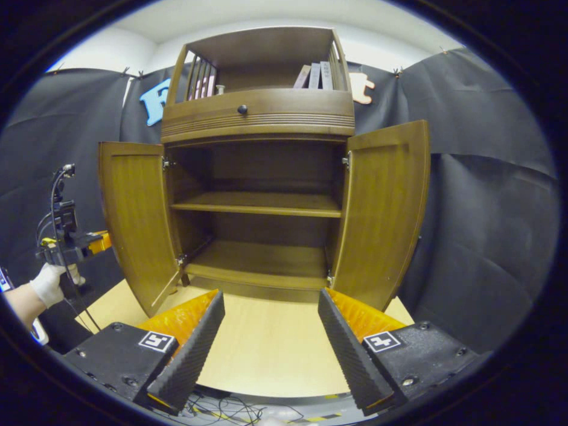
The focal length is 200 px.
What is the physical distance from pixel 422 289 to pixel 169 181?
128.0cm

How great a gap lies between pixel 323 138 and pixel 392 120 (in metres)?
0.879

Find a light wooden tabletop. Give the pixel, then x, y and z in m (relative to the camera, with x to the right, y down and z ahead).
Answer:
[269, 352], at (-0.031, 0.444, 0.404)

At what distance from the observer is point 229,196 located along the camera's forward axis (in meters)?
0.673

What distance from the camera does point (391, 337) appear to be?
0.066m

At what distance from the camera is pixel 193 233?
0.709 meters

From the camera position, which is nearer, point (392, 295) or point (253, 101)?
point (392, 295)

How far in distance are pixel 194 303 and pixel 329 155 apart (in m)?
0.803

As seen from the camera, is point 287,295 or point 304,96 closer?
point 304,96

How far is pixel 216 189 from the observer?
81.2 centimetres

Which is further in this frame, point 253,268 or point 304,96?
point 253,268

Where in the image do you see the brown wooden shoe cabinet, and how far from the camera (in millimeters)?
(257,111), 435 millimeters

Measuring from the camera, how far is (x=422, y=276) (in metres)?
0.799

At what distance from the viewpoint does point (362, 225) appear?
15.59 inches

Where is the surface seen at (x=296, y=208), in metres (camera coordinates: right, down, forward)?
(0.034, -0.015, 0.543)

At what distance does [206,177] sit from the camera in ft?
2.600

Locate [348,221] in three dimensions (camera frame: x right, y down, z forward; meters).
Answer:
(0.171, 0.025, 0.487)

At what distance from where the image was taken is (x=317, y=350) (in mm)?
411

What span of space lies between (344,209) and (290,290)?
43.1 cm
